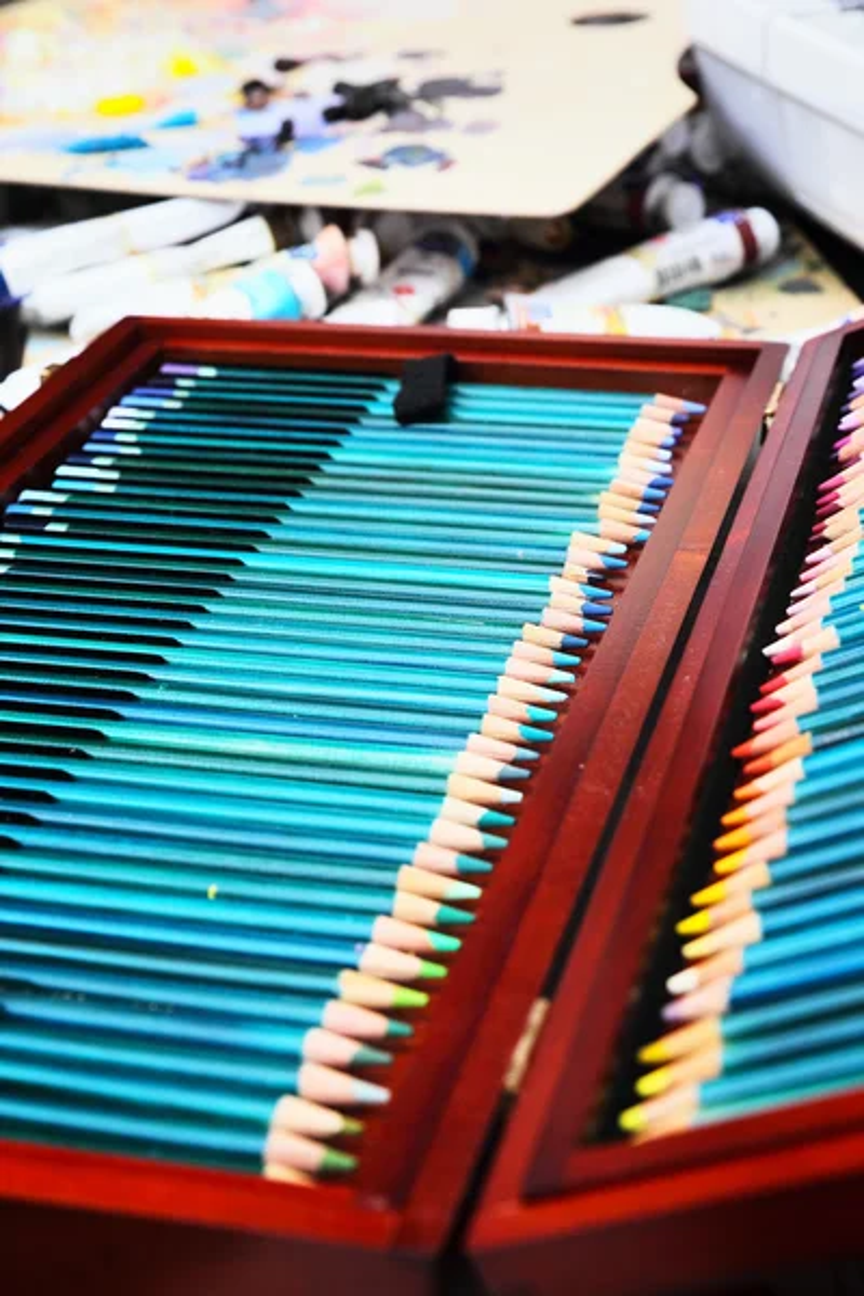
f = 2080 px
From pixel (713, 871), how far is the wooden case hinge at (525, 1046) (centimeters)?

5.9 cm

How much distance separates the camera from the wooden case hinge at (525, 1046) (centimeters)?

42.1 cm

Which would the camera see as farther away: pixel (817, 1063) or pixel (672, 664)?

Pixel (672, 664)

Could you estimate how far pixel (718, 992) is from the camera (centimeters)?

42.4 cm

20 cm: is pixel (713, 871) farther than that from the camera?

Yes

